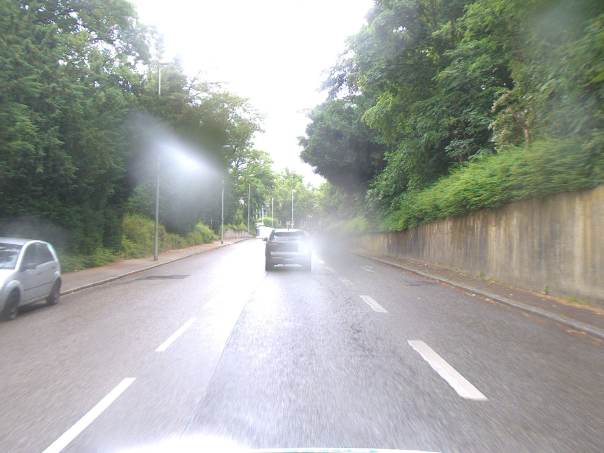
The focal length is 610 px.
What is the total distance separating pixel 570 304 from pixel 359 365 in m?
7.36

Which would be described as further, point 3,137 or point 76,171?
point 76,171

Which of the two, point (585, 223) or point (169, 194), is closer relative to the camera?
point (585, 223)

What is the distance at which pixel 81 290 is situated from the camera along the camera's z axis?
1775 cm

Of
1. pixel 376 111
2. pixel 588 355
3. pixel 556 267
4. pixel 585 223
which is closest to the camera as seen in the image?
pixel 588 355

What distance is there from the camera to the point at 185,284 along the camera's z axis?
19.6 meters

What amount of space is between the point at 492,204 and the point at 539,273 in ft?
11.2

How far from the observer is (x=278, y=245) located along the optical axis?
23019mm

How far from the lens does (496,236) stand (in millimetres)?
18057

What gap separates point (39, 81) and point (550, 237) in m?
15.0

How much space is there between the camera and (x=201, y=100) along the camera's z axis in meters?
41.1

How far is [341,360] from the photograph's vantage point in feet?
24.7

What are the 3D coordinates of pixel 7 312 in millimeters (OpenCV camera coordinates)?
(-5475, 1523, 11321)

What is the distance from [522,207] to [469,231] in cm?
483

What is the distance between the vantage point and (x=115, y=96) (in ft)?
81.8

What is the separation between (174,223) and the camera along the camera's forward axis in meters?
48.7

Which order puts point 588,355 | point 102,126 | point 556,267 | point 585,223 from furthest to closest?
point 102,126 → point 556,267 → point 585,223 → point 588,355

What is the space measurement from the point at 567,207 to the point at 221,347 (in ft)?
28.8

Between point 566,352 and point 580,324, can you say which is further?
point 580,324

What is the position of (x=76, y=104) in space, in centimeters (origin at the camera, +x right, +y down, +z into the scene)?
(-702, -361, 1891)

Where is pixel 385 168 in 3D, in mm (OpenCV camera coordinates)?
(5660, -3782, 41499)

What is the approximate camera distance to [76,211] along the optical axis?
22.2 m

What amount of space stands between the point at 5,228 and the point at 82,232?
185 inches
